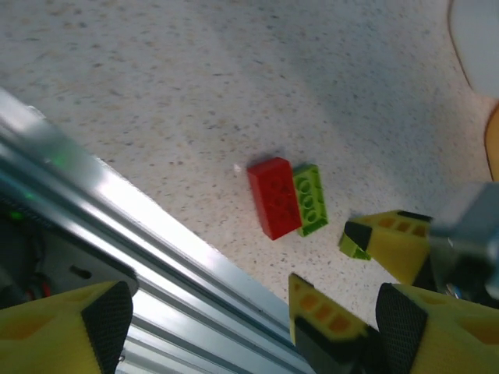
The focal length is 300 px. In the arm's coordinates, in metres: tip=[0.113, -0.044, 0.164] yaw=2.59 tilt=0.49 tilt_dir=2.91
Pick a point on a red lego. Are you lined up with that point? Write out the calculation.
Red lego: pixel (273, 196)
Spot straight below the gripper: (160, 173)
Gap right in the image ≈ 0.085 m
Gap up in the image ≈ -0.025 m
Image right, in the arm's axes = (cos(yaw), sin(yaw)) = (cos(2.59), sin(2.59)) = (-0.852, 0.524)
Image up, in the arm's axes = (-sin(yaw), cos(yaw)) = (-0.524, -0.852)
Move = gap right × image right + gap up × image up = 0.085 × (-0.852, 0.524) + (-0.025) × (-0.524, -0.852) = (-0.059, 0.066) m
New position = tip + move = (0.113, -0.044) + (-0.059, 0.066) = (0.054, 0.022) m
Length of the move = √((-0.059)² + 0.066²) = 0.089 m
Lined up (within 0.02 m)? 0.089 ≥ 0.02, so no
